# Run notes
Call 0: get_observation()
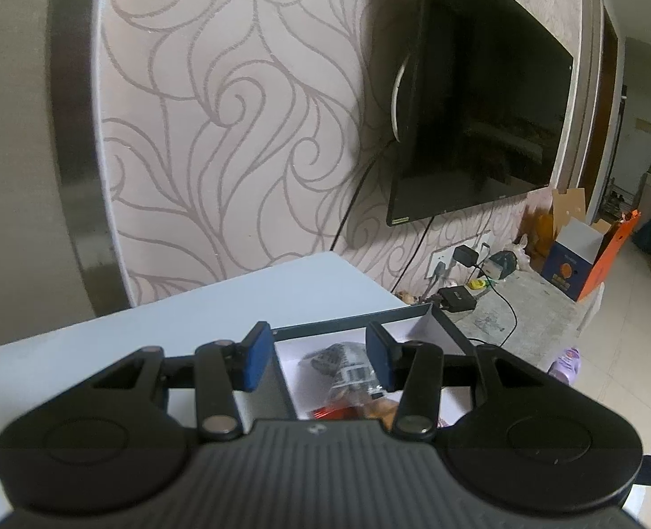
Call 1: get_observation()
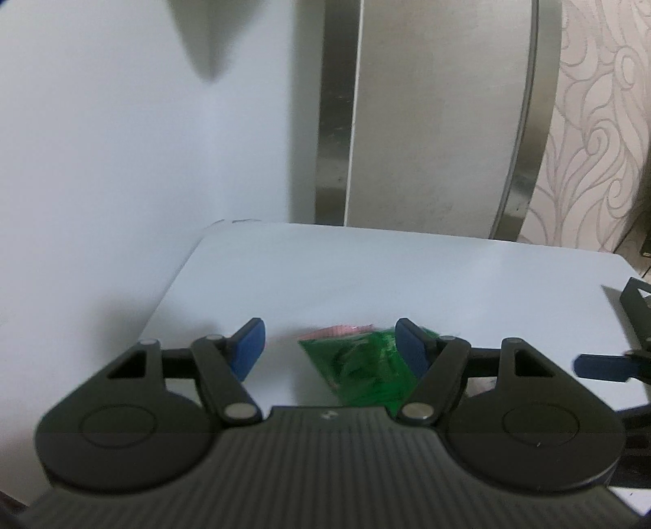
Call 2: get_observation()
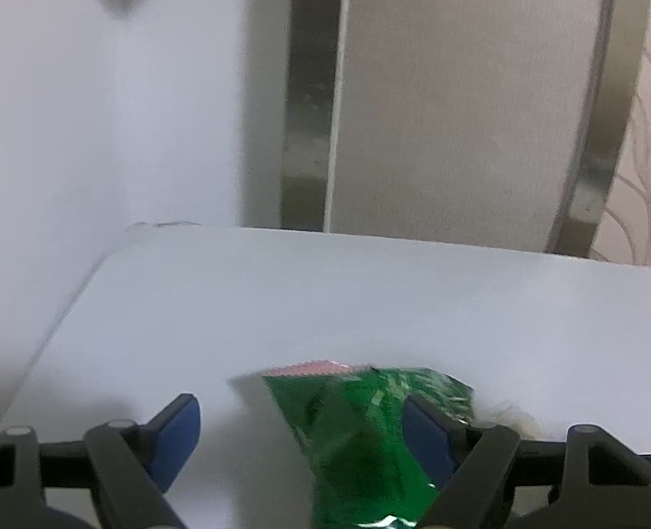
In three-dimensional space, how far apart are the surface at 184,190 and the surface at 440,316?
35.3 cm.
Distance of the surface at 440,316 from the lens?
33.8 cm.
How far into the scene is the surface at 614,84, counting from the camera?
41.0 cm.
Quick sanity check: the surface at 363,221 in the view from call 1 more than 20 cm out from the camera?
Yes.
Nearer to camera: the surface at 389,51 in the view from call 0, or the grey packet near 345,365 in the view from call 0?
The grey packet near 345,365 in the view from call 0.
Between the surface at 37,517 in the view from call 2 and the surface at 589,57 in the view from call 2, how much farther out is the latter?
35.1 cm.
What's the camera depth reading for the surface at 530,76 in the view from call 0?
64.4 cm.
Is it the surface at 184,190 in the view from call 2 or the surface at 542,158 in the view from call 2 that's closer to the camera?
The surface at 542,158 in the view from call 2.
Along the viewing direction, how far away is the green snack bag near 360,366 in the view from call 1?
16.7 cm.
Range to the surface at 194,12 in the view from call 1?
30.5 cm.
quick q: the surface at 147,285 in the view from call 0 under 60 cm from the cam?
Yes.
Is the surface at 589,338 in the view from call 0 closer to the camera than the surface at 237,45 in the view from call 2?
No.
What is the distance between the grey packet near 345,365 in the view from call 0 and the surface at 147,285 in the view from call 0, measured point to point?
35.9 cm.
